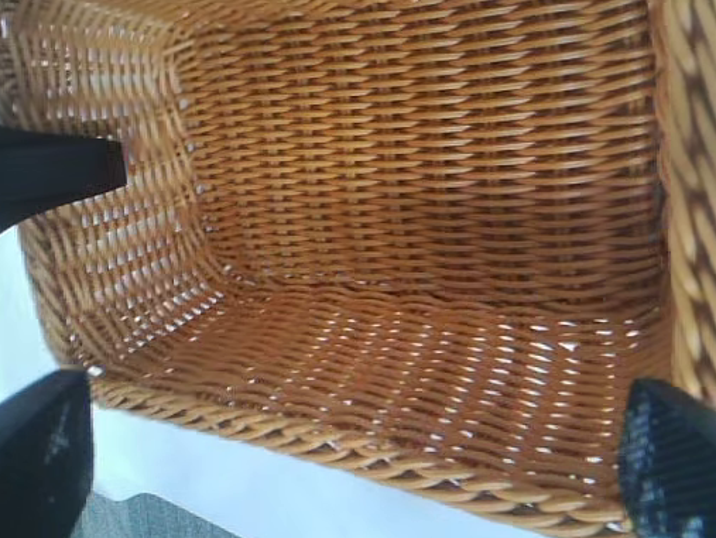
What's the camera depth reading for the surface at [513, 328]?
(A) 0.710 meters (B) 1.144 meters (C) 0.274 meters (D) 0.441 meters
C
How far is it from the surface at [116, 469] over to the surface at [646, 312]?
(A) 0.174 meters (B) 0.348 meters (C) 0.694 meters (D) 0.087 meters
B
From the camera, how far is the surface at [456, 274]?
(A) 0.290 meters (B) 0.142 meters
A
